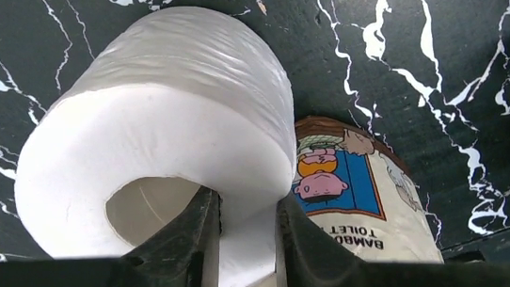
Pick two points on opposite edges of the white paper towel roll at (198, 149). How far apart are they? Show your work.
True span ≈ 8.4 cm
Endpoints: (47, 112), (295, 173)
Apparent span = √((295 - 47)² + (173 - 112)²) = 255 px
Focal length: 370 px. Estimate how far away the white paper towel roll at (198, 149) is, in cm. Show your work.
Distance = focal length × true span / apparent span = 370 × 8.4 / 255 = 12.2 cm
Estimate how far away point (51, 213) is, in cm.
13.6
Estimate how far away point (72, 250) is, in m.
0.149
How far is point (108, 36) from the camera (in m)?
0.202
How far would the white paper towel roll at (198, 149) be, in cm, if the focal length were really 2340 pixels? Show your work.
Distance = focal length × true span / apparent span = 2340 × 8.4 / 255 = 77.1 cm
